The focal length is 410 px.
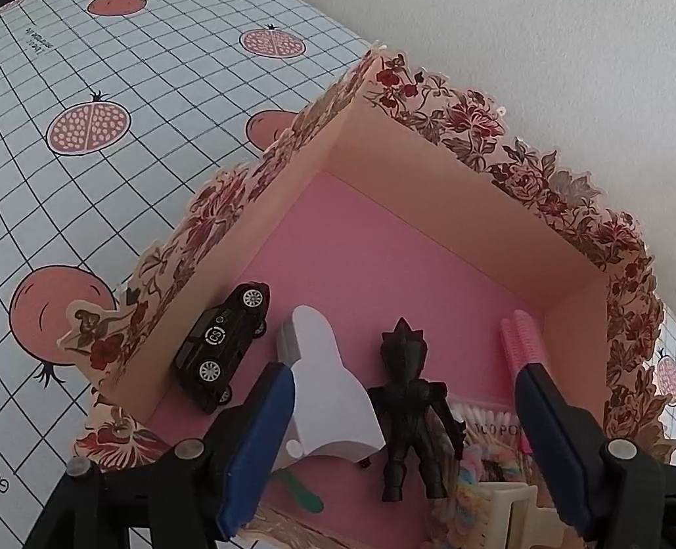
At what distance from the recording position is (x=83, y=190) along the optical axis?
0.231 meters

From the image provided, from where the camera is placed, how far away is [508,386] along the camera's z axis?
0.858 ft

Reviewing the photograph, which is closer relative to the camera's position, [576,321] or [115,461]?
[115,461]

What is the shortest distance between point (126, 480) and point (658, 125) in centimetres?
53.9

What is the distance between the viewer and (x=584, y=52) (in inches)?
13.57

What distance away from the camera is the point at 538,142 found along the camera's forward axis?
1.465 ft

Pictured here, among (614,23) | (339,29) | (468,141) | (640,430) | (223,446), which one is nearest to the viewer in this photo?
(223,446)

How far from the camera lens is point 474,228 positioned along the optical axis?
28.2 centimetres

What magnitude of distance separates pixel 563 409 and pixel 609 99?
447mm

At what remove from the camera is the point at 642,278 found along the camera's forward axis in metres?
0.207

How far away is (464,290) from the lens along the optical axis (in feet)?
0.957

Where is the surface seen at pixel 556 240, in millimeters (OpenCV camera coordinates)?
(154, -24, 256)

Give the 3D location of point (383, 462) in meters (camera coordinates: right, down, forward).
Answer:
(0.023, 0.106, 0.209)

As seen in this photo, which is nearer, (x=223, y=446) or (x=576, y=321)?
(x=223, y=446)

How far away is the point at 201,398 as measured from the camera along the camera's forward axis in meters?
0.177

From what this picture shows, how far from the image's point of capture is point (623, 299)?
0.219m

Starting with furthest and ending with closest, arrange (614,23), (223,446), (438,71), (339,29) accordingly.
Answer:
(438,71) > (339,29) > (614,23) > (223,446)

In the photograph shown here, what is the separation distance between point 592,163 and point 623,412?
0.367 m

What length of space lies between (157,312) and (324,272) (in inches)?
5.49

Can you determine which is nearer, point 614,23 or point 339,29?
point 614,23

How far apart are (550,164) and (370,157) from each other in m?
0.123

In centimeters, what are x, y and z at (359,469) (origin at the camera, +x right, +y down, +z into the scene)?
(0.9, 10.7, 20.4)

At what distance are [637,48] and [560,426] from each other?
0.455m
